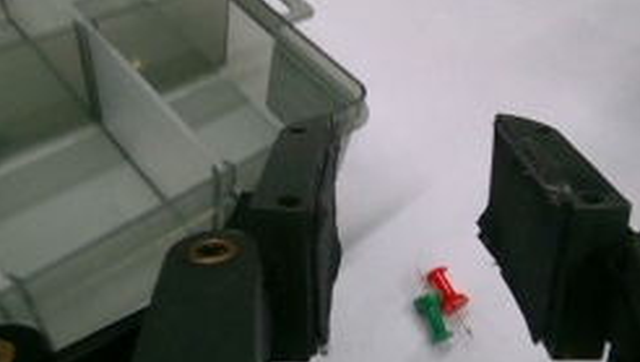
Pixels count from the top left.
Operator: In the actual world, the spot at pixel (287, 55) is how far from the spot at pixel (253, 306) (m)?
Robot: 0.125 meters
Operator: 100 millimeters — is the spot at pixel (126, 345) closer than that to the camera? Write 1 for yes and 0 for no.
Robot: 1
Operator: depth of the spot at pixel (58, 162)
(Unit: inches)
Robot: 7.0 inches
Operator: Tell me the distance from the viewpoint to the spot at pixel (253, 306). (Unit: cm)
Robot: 6.4 centimeters
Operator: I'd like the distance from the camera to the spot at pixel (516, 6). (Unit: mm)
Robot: 277 millimeters
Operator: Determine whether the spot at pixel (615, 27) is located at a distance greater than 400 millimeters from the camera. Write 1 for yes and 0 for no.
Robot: 0
